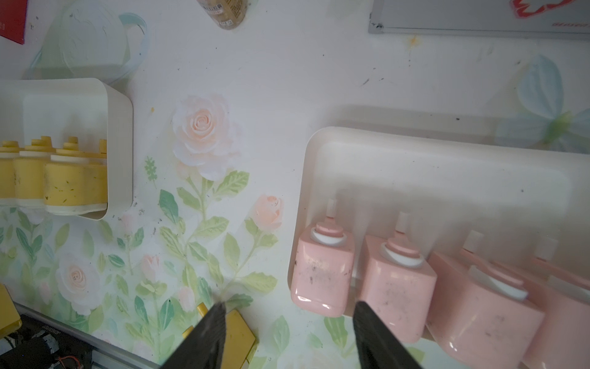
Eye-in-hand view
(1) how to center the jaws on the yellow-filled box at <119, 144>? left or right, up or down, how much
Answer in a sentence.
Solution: The gripper is lined up with the yellow-filled box at <119, 144> once it moves 25.3 cm left and 1.2 cm up.
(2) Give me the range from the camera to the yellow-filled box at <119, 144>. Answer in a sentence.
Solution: From where the picture was taken, the yellow-filled box at <119, 144> is about 30.5 cm away.
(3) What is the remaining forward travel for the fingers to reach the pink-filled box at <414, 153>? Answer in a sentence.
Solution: The approach-axis offset between the TCP and the pink-filled box at <414, 153> is 16.5 cm.
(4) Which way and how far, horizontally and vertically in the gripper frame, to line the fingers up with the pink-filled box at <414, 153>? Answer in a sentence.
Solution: The alignment correction needed for the pink-filled box at <414, 153> in the tool frame is 13.9 cm right and 2.1 cm up.
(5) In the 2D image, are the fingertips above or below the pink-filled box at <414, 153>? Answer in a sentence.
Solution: The fingertips appear below the pink-filled box at <414, 153> in the 2D image.
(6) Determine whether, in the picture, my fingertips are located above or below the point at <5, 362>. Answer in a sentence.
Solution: In the picture, the fingertips are above the point at <5, 362>.
